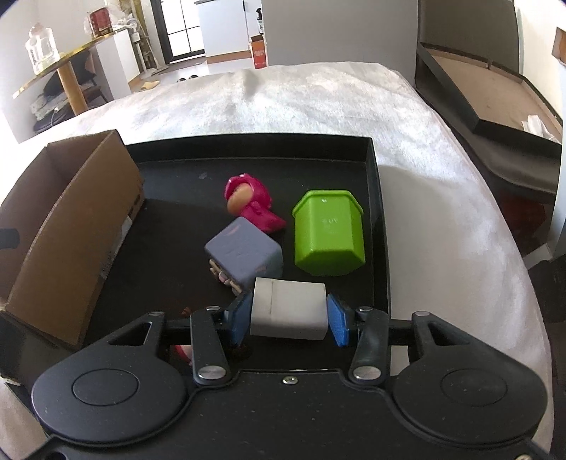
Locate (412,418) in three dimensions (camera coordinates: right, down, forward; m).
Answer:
(0.025, 0.037, 0.039)

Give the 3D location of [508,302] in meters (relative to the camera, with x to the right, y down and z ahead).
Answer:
(0.180, 0.057, 0.155)

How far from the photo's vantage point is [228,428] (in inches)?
1.55

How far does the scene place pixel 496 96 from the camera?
1.312ft

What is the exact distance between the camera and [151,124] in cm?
43.5

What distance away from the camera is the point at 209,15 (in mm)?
1800

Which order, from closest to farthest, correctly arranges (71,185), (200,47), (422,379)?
(422,379), (71,185), (200,47)

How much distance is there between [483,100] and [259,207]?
529 millimetres

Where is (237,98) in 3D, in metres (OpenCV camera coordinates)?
(-0.100, -0.260, 0.452)

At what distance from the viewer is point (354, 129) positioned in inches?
13.24

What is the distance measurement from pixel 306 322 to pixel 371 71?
0.570 m

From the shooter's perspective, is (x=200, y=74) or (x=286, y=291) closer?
(x=286, y=291)

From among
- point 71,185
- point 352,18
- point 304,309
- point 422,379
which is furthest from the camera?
point 352,18

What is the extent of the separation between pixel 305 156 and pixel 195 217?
5.37 inches

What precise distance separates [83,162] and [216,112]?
0.848ft

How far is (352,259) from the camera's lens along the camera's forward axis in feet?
0.575

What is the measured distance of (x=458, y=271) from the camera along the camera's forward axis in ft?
0.601

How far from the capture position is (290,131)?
34.6cm

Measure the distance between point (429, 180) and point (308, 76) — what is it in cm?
37.0

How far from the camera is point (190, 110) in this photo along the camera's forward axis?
444 millimetres

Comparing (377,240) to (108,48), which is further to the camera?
(108,48)

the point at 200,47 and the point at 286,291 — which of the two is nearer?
the point at 286,291

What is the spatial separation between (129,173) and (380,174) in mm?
264
